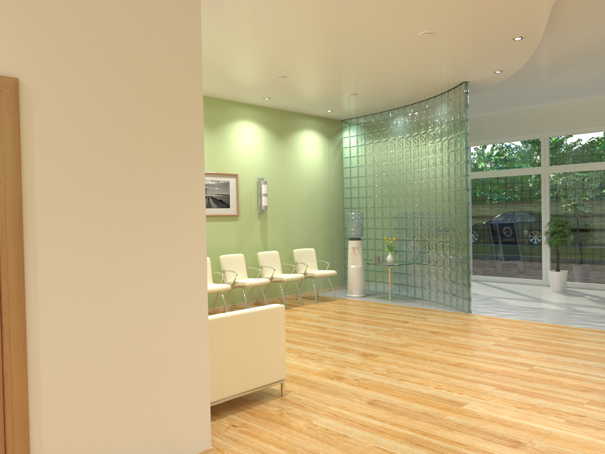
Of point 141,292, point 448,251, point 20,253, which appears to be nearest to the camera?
point 20,253

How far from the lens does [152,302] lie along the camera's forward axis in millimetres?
2933

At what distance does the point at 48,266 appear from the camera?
8.32ft

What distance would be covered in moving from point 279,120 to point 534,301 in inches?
206

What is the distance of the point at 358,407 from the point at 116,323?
6.66ft

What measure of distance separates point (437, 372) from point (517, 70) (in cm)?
437

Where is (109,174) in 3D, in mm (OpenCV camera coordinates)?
(-1017, -278, 2754)

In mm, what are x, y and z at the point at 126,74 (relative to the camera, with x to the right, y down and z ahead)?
(-950, -823, 2823)

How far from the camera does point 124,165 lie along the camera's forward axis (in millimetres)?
2815

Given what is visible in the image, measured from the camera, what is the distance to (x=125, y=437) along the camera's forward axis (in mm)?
2820

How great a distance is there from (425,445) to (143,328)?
1885 mm

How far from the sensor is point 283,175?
30.5 ft

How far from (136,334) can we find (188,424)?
67 centimetres

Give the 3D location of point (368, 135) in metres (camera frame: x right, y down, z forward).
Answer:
(1.26, -1.73, 9.93)

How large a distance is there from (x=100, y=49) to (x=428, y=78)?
554cm

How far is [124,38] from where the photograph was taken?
9.25ft

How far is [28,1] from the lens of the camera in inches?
97.4

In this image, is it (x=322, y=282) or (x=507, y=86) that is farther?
(x=322, y=282)

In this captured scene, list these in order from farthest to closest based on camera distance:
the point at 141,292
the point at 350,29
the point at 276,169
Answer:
the point at 276,169 → the point at 350,29 → the point at 141,292

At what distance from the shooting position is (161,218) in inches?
117

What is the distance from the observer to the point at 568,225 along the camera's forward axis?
9547mm

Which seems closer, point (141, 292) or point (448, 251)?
point (141, 292)
